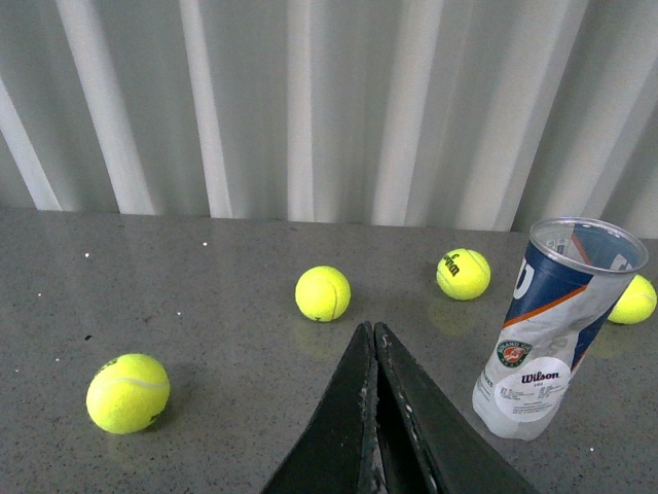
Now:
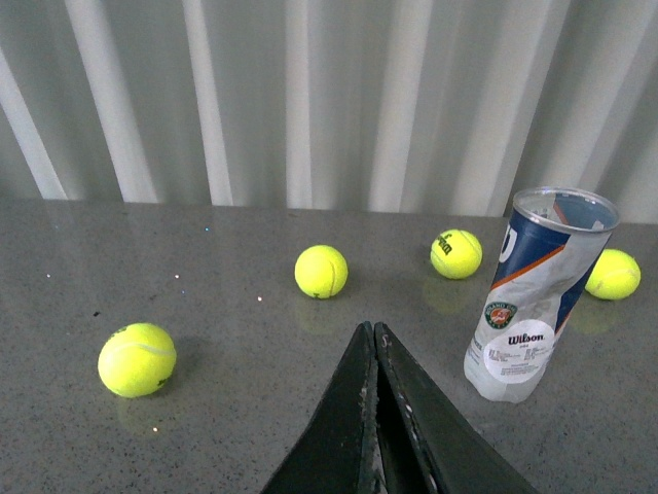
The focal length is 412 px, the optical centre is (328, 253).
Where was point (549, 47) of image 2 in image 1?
[562, 59]
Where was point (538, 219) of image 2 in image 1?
[556, 257]
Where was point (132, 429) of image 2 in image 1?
[121, 469]
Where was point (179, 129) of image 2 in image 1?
[177, 139]
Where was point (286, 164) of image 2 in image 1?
[287, 175]
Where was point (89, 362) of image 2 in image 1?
[79, 392]
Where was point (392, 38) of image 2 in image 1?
[398, 48]
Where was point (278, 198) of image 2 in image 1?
[278, 210]
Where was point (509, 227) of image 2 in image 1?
[525, 262]
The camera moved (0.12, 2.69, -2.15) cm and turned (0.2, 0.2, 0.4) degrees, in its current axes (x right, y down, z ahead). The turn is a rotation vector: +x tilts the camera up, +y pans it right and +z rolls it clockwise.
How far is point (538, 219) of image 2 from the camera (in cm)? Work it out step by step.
Same point in image 1: (556, 257)
Lens distortion: small
Without the rotation = (556, 257) rotated by (-0.2, -0.2, -0.4) degrees = (554, 257)
Shift in y = 257 - 219 = 38 px
Pixels from centre = 257 - 253 = 4 px
Depth = (focal length * move down - pixels from centre * move ahead) / shift = (412 * 2.69 - 4 * (-2.15)) / 38 = (1108.28 - (-8.6)) / 38 = 1116.88 / 38 = 29.4 cm
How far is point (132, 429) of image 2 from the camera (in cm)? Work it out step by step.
Same point in image 1: (121, 469)
Lens distortion: small
Without the rotation = (121, 469) rotated by (-0.2, -0.2, -0.4) degrees = (120, 473)
Shift in y = 473 - 429 = 44 px
Pixels from centre = 473 - 253 = 220 px
Depth = (focal length * move down - pixels from centre * move ahead) / shift = (412 * 2.69 - 220 * (-2.15)) / 44 = (1108.28 - (-473)) / 44 = 1581.28 / 44 = 35.9 cm
